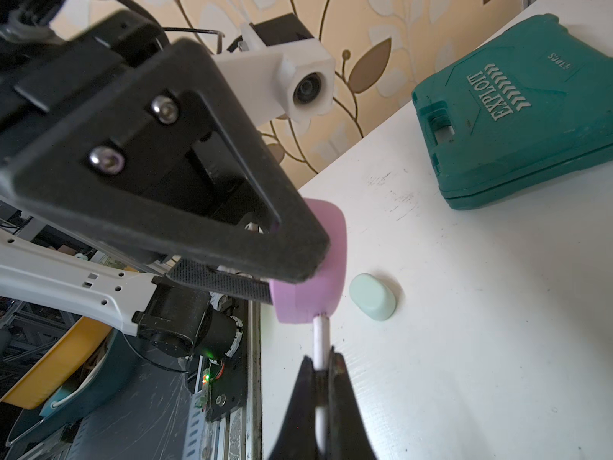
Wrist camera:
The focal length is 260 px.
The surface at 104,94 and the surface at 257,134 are 4.4 cm apart.
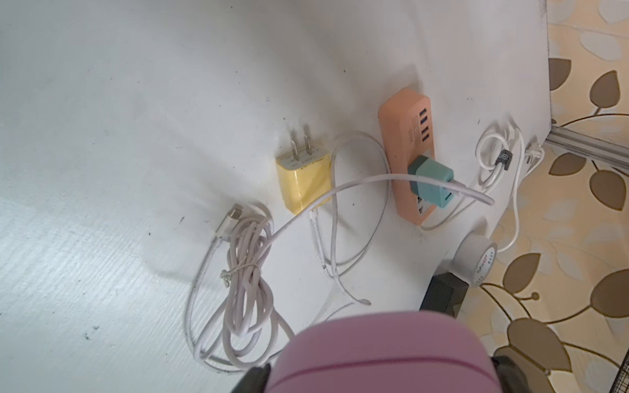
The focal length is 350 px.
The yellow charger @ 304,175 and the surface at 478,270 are 46.8 cm apart.
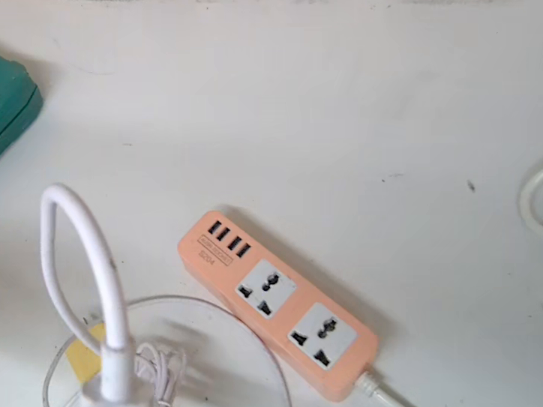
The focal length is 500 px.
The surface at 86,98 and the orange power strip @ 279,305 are 32.7 cm apart.
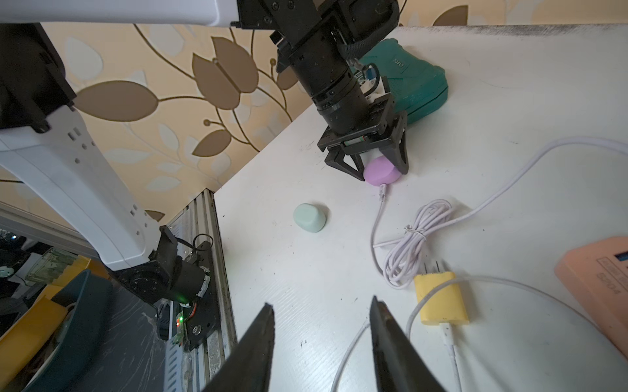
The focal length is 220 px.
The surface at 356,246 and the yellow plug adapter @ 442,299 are 12.3 cm apart.
